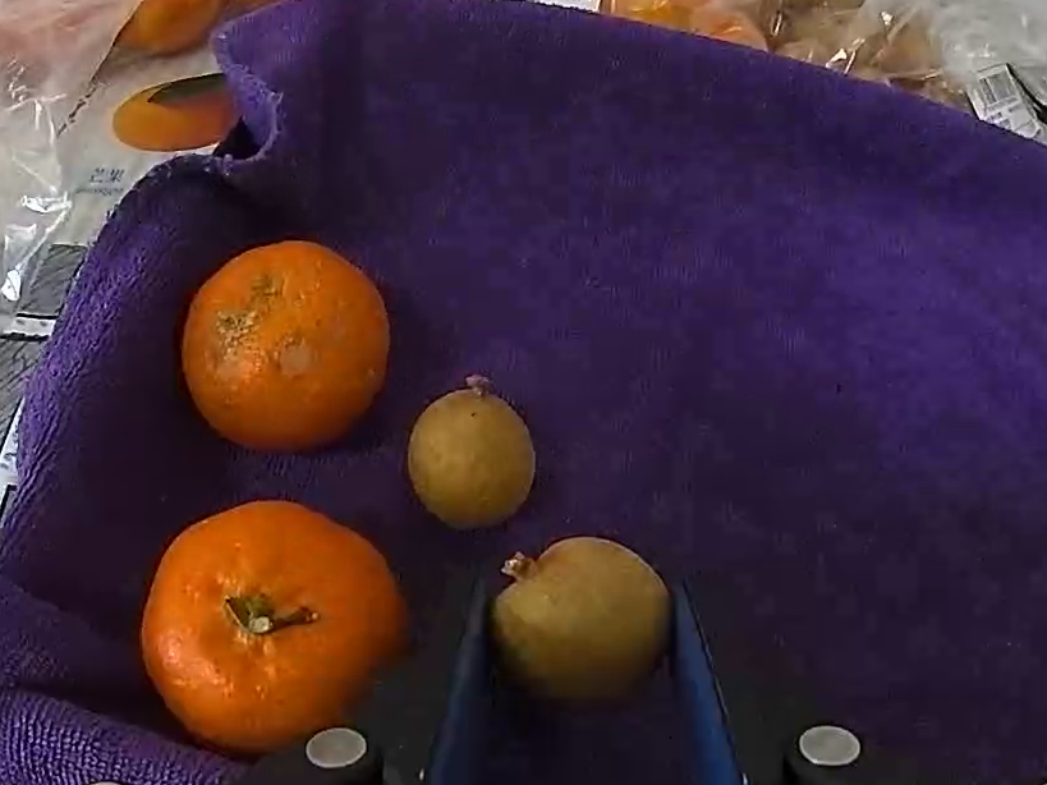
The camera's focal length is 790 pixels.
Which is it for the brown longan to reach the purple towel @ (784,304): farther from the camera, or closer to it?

Farther

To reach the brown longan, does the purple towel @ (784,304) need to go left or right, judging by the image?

Left

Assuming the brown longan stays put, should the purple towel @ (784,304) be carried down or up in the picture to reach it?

Down

